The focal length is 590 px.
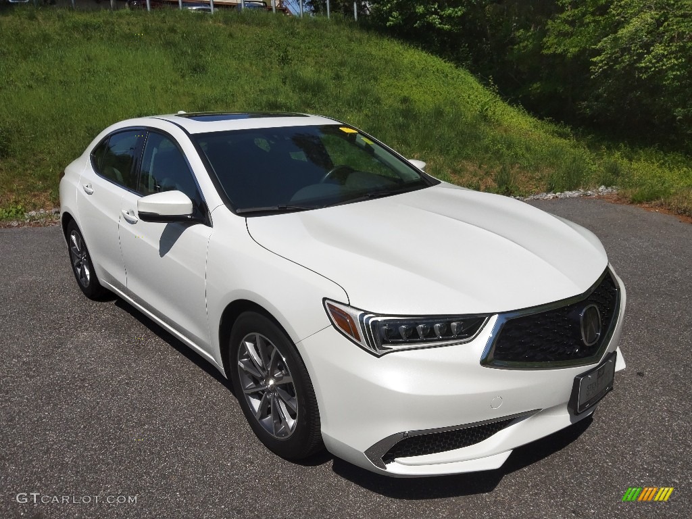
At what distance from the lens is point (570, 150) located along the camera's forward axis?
44.9 feet

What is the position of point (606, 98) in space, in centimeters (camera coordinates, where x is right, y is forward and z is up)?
(753, 1706, 466)

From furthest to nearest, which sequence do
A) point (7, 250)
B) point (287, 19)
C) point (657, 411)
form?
point (287, 19), point (7, 250), point (657, 411)

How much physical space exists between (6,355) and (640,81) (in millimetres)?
16922

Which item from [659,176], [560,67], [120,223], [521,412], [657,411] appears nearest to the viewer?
[521,412]

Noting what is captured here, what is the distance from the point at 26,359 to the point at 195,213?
71.3 inches

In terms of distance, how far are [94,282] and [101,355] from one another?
0.97 m

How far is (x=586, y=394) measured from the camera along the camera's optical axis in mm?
2557

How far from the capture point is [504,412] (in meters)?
2.37

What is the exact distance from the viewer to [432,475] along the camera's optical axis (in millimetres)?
2367

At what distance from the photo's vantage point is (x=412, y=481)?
2.72m

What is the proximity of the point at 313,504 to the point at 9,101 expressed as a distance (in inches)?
533

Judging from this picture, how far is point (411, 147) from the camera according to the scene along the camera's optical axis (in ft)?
41.1

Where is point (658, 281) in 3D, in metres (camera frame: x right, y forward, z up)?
(2.84, 5.37, -0.20)

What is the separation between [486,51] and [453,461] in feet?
83.6

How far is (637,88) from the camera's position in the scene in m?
16.4

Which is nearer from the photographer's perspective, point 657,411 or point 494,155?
point 657,411

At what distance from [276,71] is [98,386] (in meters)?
15.6

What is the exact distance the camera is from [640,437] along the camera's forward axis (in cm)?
301

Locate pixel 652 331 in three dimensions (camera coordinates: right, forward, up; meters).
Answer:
(2.22, 4.27, -0.52)

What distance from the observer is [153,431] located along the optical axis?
3154mm

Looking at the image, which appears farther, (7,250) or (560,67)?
(560,67)

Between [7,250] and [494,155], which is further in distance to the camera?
[494,155]
